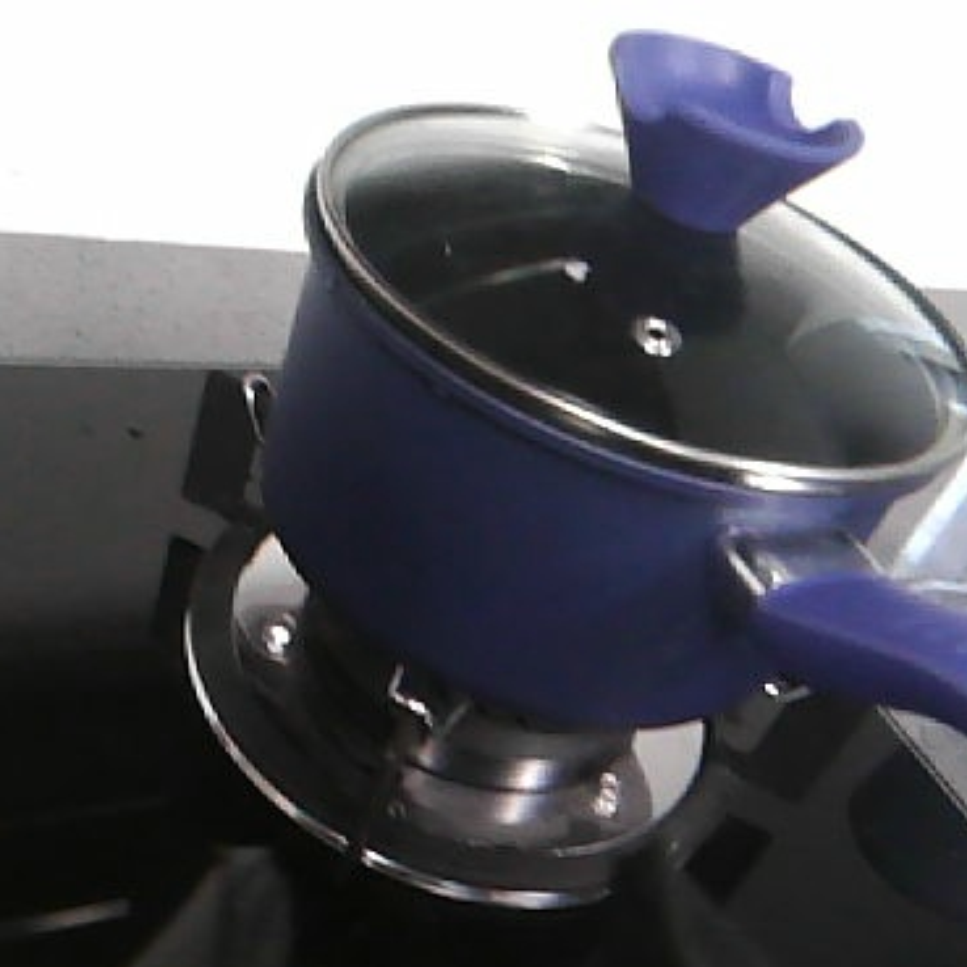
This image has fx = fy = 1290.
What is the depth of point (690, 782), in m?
0.390
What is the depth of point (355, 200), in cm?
28.9
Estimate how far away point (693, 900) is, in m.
0.111
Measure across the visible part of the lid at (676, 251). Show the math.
True span: about 16.2 cm
Edge pixels: (338, 139), (959, 346)
Span in the image = sqrt((959 - 338)^2 + (346 - 139)^2) = 655 px
